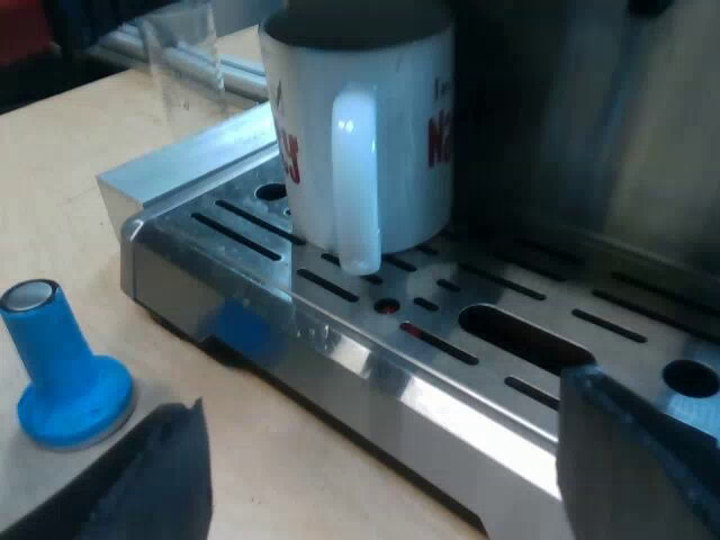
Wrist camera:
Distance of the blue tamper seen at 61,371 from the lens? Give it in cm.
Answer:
29.6
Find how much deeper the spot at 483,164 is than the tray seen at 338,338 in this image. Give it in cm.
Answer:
5.5
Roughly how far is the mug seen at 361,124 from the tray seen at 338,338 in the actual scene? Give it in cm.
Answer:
8.5
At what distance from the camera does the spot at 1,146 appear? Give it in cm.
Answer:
56.8
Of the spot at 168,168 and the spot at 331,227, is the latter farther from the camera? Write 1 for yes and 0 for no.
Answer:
0
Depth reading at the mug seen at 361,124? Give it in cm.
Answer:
24.5
